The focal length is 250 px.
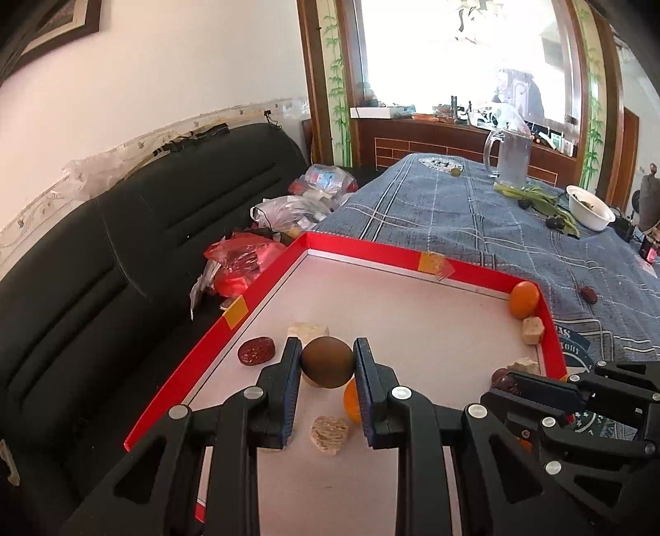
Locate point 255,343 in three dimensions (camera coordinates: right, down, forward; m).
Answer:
(-0.051, 0.045, 0.172)

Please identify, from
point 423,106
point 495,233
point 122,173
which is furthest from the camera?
point 423,106

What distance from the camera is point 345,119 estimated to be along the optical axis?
129.3 centimetres

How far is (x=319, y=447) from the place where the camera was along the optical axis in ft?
0.38

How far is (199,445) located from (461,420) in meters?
0.09

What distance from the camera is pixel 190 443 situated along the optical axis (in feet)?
0.18

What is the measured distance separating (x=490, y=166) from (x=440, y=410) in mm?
628

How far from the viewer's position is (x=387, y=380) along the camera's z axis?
86mm

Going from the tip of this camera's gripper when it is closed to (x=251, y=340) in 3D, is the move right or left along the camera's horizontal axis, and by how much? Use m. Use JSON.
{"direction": "left", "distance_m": 0.054}

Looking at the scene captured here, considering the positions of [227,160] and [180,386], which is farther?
[227,160]

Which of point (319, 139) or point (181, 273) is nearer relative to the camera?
point (181, 273)

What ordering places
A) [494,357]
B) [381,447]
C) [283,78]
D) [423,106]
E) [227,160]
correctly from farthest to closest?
[283,78] > [423,106] > [227,160] > [494,357] > [381,447]

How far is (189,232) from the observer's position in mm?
757

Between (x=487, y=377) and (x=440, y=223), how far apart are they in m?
0.25

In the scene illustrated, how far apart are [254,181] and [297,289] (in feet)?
3.00

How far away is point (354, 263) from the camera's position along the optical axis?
0.866 ft

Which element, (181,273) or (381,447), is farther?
(181,273)

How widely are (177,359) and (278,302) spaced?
22.42 inches

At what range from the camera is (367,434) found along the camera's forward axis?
71 mm

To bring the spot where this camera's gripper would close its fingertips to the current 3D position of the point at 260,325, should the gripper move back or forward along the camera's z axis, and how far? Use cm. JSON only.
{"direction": "forward", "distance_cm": 7.1}

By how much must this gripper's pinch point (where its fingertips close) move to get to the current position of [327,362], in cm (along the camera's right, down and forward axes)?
(0.0, 0.0, -2.6)

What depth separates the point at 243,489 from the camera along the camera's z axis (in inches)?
1.59

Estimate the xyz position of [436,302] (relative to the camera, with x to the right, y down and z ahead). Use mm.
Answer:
(99, 21, 216)

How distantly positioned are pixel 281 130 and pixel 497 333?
1268mm

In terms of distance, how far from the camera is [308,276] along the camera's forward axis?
25.1 centimetres

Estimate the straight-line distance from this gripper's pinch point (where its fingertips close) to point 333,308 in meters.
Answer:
0.09

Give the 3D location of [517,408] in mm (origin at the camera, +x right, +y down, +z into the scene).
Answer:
(91, 62, 84)
